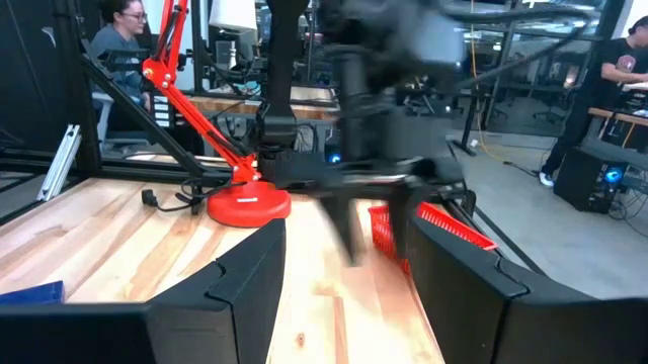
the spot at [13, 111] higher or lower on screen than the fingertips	higher
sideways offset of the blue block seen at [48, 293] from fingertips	29.5 cm to the left
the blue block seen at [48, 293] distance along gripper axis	18.0 cm
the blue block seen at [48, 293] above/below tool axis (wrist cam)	17.5 cm down
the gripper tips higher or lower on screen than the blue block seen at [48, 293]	higher
